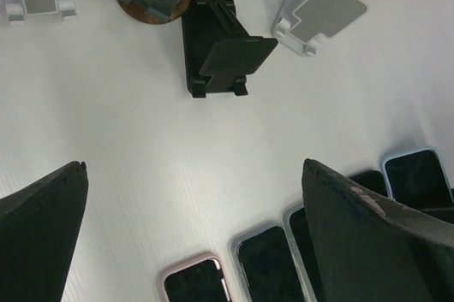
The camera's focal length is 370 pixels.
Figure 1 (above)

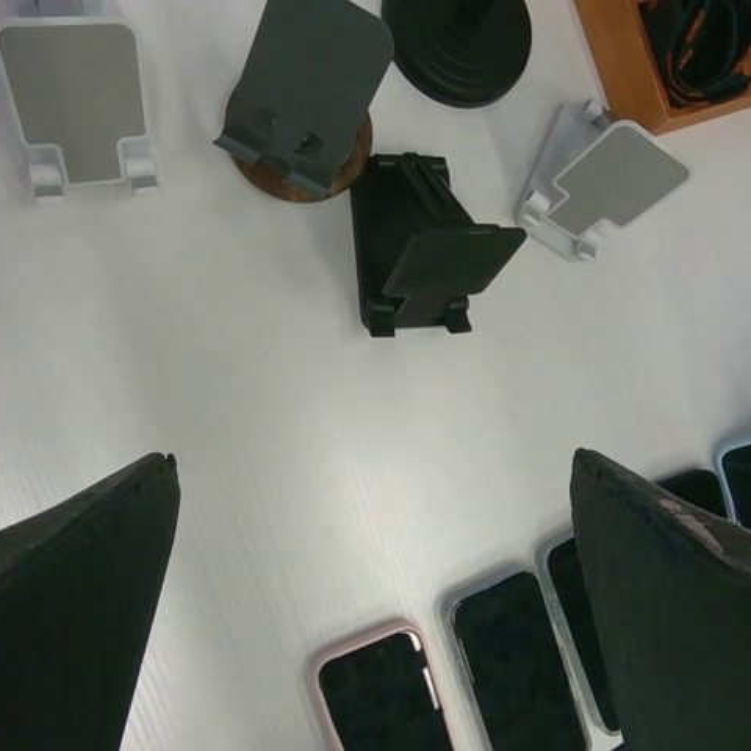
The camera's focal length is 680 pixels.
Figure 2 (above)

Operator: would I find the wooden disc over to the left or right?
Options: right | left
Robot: left
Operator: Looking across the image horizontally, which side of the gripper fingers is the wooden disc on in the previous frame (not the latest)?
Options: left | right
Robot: left
